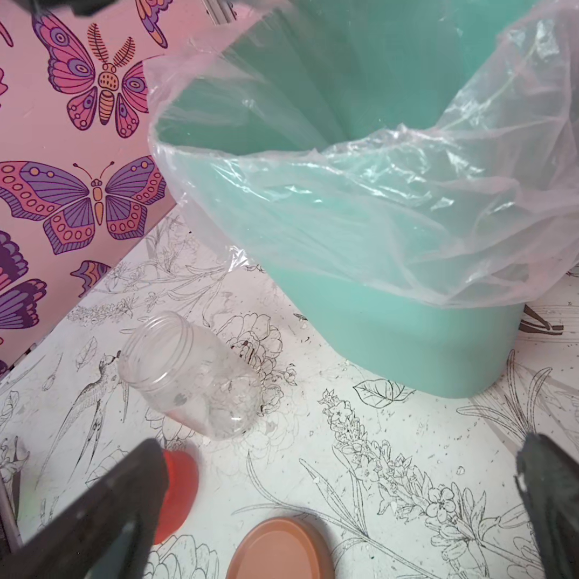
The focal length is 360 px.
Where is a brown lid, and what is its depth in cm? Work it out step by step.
Position in the image: (284, 551)
Edges: (236, 549), (328, 549)
Span in the image = 328 - 236 = 92 px
Physical span: about 7.4 cm
Distance from the camera = focal length * physical span / span in the image = 360 * 7.4 / 92 = 29.0 cm
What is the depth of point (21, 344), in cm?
63.6
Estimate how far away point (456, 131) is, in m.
0.113
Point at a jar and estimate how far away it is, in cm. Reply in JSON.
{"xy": [194, 380], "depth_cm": 30.2}
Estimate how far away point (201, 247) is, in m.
0.585
